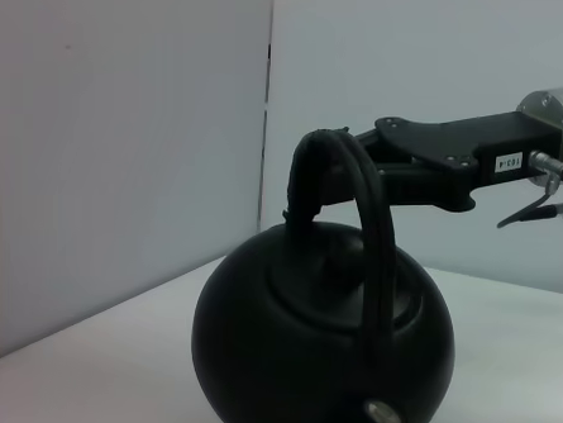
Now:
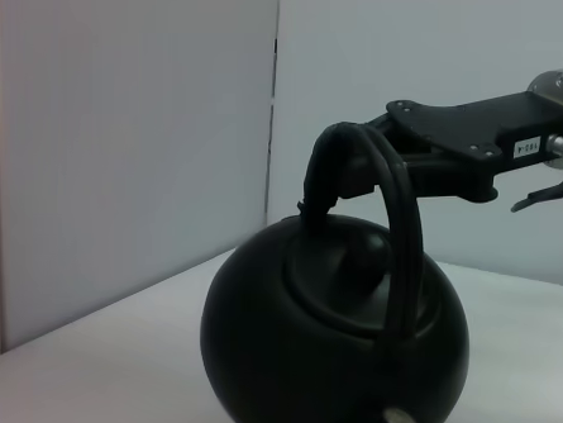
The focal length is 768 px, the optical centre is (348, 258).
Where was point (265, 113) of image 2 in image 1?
[258, 119]
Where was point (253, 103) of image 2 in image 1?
[246, 109]
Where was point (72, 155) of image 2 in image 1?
[62, 162]
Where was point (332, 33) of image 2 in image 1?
[325, 40]
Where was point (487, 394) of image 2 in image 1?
[479, 403]
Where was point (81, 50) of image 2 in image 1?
[71, 56]
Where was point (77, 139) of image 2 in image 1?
[67, 146]
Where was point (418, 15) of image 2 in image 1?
[411, 22]
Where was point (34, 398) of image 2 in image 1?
[22, 407]
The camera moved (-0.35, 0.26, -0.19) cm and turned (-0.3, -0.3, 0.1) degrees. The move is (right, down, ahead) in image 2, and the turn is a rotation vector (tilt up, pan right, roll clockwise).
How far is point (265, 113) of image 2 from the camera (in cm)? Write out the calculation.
In image 1: (258, 119)
Lens distortion: small
Corrected for the turn = (258, 119) rotated by (0.3, 0.3, -0.1) degrees = (262, 115)
Disparity in x = 262 - 265 = -3 px, too small to triangulate
Estimated depth: about 83.1 cm
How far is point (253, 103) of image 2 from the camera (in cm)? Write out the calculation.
In image 1: (246, 109)
Lens distortion: small
Corrected for the turn = (246, 109) rotated by (0.3, 0.3, -0.1) degrees = (250, 105)
Disparity in x = 250 - 253 = -3 px, too small to triangulate
Estimated depth: about 80.1 cm
